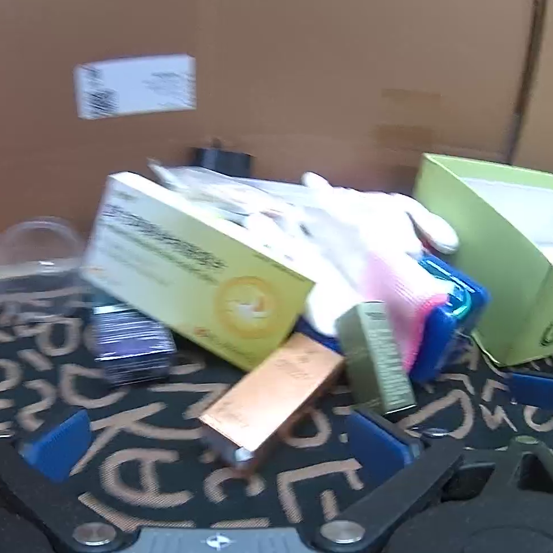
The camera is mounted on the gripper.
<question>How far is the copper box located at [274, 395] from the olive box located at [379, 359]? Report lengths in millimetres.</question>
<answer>57 mm</answer>
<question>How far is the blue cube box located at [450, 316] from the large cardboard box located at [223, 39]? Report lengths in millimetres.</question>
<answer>232 mm</answer>
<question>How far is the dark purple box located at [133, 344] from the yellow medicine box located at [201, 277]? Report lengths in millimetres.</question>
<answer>51 mm</answer>
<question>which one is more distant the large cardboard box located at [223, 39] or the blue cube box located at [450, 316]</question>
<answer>the large cardboard box</answer>
